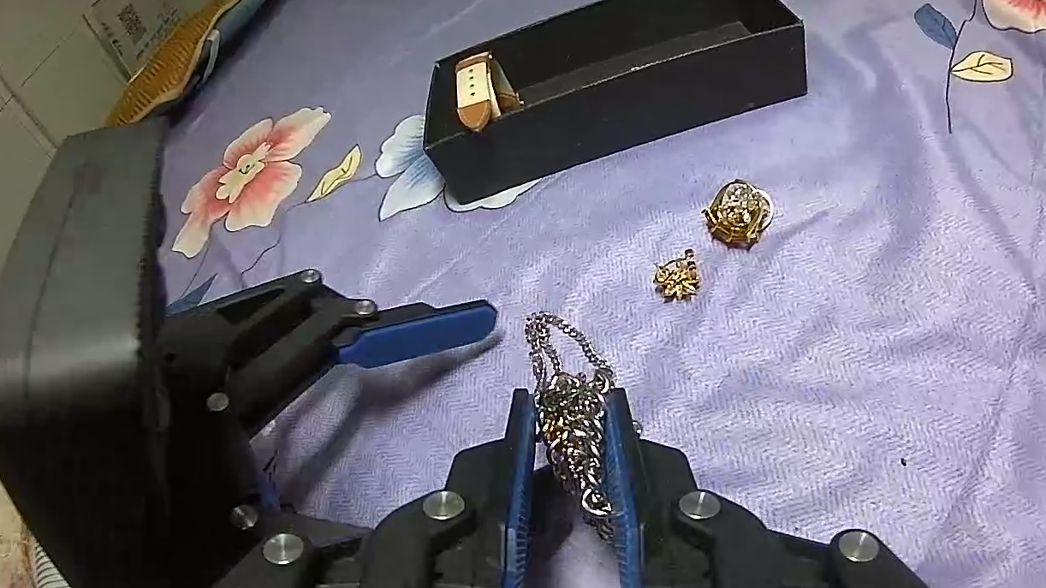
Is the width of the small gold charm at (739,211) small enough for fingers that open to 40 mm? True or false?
True.
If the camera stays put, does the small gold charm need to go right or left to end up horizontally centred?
Left.
